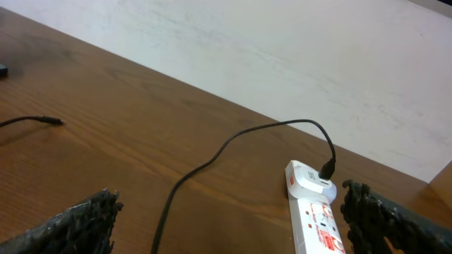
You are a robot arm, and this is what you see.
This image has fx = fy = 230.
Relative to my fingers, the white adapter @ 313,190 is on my right.
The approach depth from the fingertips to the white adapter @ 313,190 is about 19.5 cm.
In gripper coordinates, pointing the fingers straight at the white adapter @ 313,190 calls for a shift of 13.0 cm right and 15.5 cm down.
